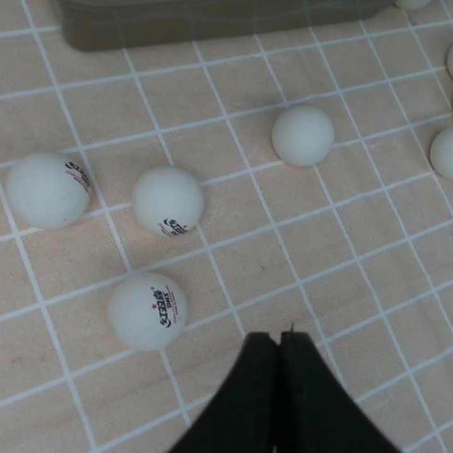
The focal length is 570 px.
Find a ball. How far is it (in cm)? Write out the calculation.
Location: (48, 180)
Edges: (47, 152), (47, 228)
Apparent size = 228 − 152 = 76 px
Physical size ≈ 3.8 cm
Depth = focal length × physical size / apparent size = 570 × 3.8 / 76 = 28.5 cm
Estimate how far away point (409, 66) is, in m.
0.461
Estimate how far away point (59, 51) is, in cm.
34.6
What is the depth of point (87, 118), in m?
0.339
